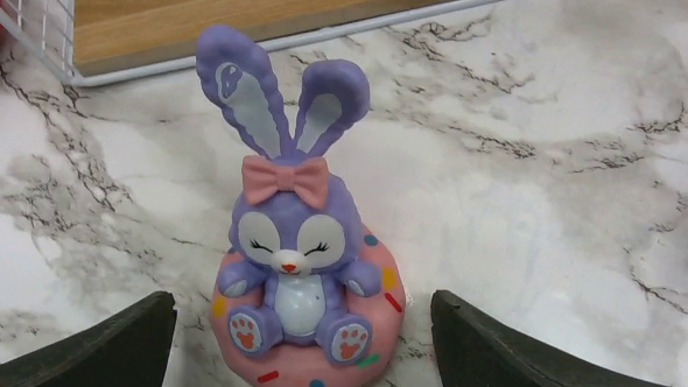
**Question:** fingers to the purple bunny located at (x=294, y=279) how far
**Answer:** Measured from the fingertips, the purple bunny located at (x=294, y=279) is 0.024 m away.

